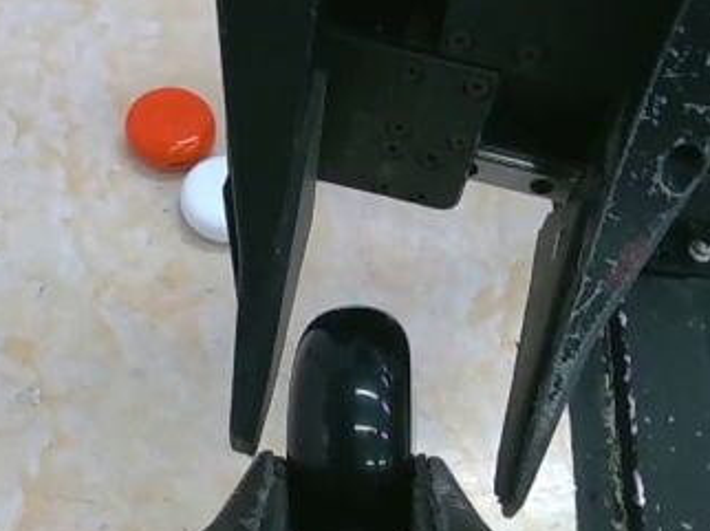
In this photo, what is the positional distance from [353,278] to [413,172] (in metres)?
0.245

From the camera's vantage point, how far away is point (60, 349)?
1.378 feet

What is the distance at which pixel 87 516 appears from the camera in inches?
14.91

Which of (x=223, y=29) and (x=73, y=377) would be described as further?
(x=73, y=377)

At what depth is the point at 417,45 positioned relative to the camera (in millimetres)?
188

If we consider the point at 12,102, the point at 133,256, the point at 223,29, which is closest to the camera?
the point at 223,29

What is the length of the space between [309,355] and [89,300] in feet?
1.048

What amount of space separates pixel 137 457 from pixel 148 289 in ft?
0.295

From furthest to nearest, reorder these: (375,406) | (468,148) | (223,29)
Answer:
(468,148)
(223,29)
(375,406)

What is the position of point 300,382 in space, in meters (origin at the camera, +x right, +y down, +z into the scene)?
(-0.009, 0.019, 0.140)

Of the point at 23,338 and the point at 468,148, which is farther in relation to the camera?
the point at 23,338

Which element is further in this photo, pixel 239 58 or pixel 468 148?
pixel 468 148

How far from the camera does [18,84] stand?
0.502 metres

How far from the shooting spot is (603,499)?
1.357ft

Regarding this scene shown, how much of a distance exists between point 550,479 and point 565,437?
24 millimetres

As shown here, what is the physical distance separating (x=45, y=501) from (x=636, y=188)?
0.316 metres

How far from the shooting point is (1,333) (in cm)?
42.1

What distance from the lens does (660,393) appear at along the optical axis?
0.441 m

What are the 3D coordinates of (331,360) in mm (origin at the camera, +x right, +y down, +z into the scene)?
(-4, 16, 139)

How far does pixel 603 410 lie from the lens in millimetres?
439

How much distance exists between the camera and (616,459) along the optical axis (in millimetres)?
426

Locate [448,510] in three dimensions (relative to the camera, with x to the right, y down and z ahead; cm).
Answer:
(1.3, 3.3, 11.4)

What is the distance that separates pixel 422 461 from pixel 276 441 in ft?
0.871
